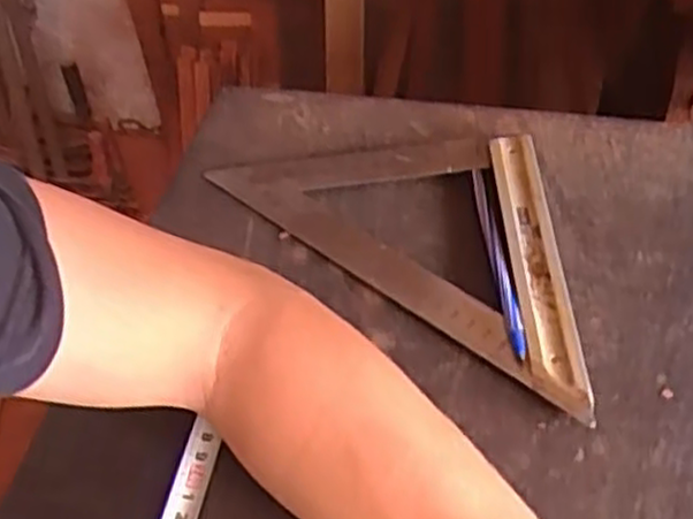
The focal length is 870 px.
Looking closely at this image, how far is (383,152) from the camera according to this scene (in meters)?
0.505

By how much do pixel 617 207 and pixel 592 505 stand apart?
0.179 meters

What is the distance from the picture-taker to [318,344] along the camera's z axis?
34.5cm

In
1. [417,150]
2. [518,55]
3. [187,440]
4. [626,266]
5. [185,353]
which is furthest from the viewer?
[518,55]

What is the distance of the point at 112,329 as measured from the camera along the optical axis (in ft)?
1.042

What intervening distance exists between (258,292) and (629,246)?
207mm

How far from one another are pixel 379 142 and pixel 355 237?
0.077 meters

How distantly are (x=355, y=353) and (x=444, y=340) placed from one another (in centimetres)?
9.2

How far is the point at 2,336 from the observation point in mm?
294

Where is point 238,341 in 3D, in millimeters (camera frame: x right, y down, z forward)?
(-43, 32, 346)

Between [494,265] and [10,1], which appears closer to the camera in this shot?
[494,265]

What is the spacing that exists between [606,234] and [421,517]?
0.724 feet

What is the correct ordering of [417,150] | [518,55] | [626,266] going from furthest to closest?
[518,55] → [417,150] → [626,266]

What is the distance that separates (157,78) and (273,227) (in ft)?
3.823

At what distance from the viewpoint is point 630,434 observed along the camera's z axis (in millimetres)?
392

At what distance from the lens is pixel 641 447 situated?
0.386m

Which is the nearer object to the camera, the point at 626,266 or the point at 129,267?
the point at 129,267

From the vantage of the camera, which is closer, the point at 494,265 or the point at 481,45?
the point at 494,265

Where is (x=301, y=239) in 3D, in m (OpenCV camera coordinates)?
(-0.025, -0.011, 0.477)

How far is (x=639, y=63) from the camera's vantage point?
47.81 inches

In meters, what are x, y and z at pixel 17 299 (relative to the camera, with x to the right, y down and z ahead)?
(-0.111, 0.014, 0.296)

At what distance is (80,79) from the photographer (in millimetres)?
1597

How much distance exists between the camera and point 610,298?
1.430 feet
